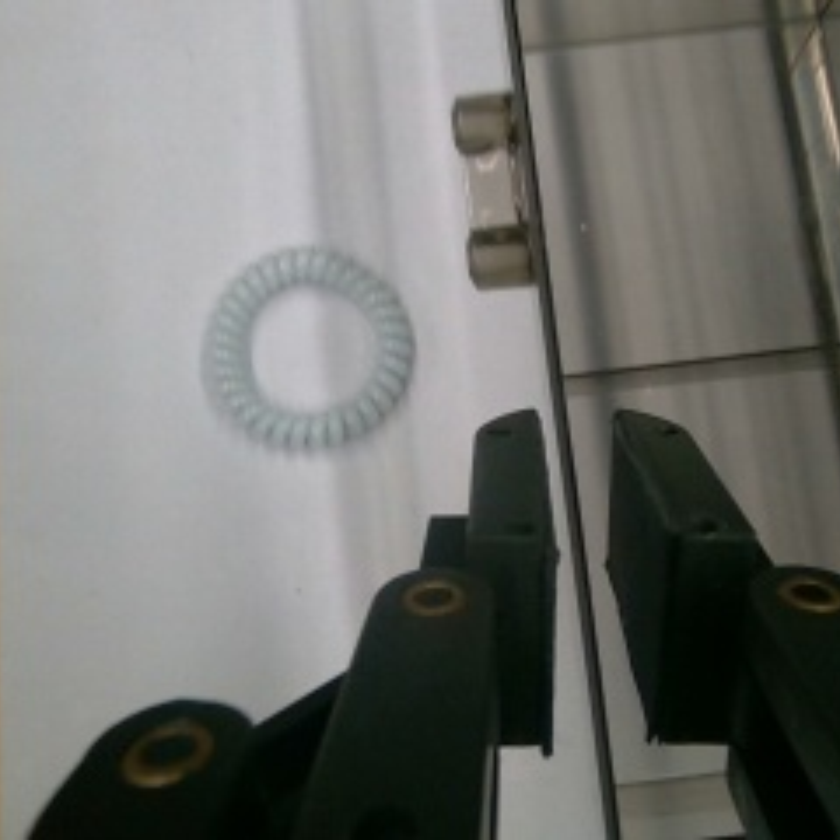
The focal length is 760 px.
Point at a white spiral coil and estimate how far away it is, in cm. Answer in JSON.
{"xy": [302, 267], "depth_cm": 20.4}
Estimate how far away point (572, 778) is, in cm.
19.5
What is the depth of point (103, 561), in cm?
19.1
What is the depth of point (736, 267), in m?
0.218
